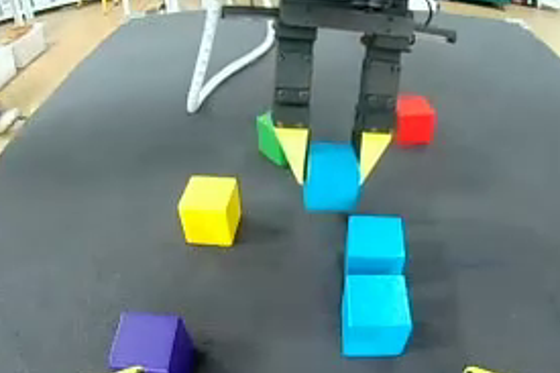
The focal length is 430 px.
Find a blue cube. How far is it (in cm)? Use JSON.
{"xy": [332, 182], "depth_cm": 25.4}
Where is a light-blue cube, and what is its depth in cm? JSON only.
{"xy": [377, 310], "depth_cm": 19.7}
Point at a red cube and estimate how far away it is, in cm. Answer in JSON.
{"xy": [414, 111], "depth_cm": 33.2}
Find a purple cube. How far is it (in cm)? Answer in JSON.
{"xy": [151, 341], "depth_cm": 18.0}
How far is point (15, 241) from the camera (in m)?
0.260
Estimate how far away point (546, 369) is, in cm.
20.2
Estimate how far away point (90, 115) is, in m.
0.384
